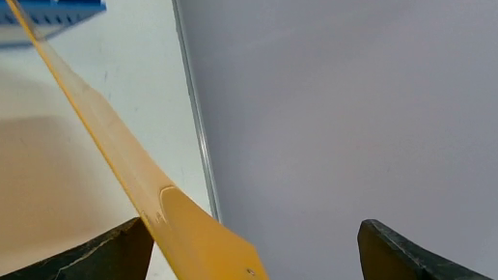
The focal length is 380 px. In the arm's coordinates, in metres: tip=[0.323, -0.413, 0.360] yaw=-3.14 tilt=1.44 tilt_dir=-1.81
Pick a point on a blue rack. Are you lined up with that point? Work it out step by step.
Blue rack: pixel (59, 7)
Going straight down, the gripper lands: left of the picture
Gap right in the picture: about -0.006 m (as if seen from straight overhead; perspective puts the point's pixel right of the landing spot)
Gap up in the picture: about 0.219 m
Picture right, in the arm's axes = (cos(yaw), sin(yaw)) = (cos(-3.14), sin(-3.14)) = (-1.000, -0.002)
Picture up, in the arm's axes = (-sin(yaw), cos(yaw)) = (0.002, -1.000)
Move = gap right * picture right + gap up * picture up = -0.006 * (-1.000, -0.002) + 0.219 * (0.002, -1.000) = (0.006, -0.219) m
Target = tip + move = (0.323, -0.413) + (0.006, -0.219) = (0.329, -0.632) m
Distance to move = sqrt(0.006^2 + (-0.219)^2) = 0.219 m
Lined up (within 0.02 m)? 0.219 >= 0.02, so no
